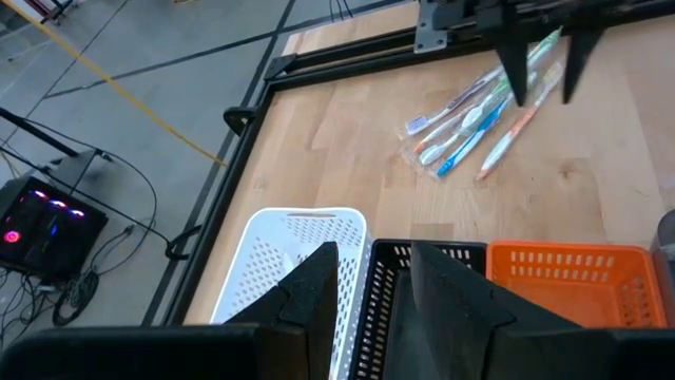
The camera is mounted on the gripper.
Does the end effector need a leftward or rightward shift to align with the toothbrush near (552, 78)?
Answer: right
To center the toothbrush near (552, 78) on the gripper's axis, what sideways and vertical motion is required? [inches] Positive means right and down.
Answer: [10.1, -1.8]
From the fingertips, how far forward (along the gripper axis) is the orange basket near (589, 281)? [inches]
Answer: 6.2
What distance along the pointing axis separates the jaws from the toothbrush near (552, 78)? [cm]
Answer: 35.6
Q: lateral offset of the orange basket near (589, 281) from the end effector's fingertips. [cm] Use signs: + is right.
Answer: 20.9
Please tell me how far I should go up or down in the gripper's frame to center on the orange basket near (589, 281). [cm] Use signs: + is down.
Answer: 11.9
